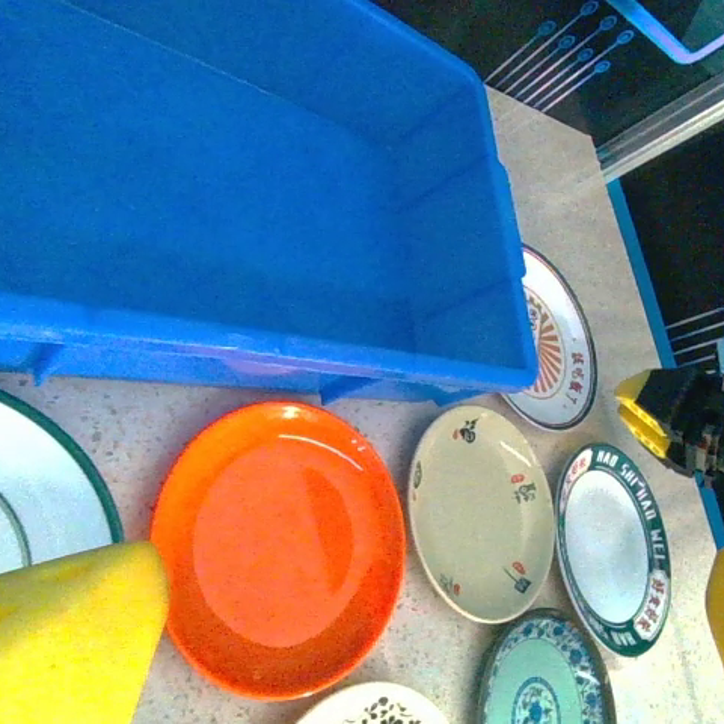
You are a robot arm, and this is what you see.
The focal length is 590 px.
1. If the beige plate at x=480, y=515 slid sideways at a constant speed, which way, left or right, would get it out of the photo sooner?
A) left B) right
B)
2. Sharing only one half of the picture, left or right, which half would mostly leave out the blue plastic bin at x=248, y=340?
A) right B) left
A)
